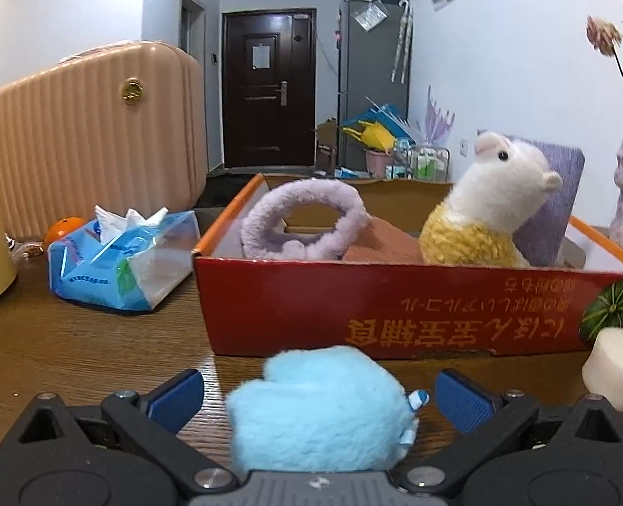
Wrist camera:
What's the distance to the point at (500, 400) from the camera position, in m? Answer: Approx. 0.093 m.
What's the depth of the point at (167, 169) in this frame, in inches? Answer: Approx. 14.7 in.
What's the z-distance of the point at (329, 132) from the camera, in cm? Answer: Approx. 376.3 cm.
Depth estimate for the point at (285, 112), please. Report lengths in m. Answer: Approx. 4.410 m.
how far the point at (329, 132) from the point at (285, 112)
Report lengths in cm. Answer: Approx. 96.9 cm.
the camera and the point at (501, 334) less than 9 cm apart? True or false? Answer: False.
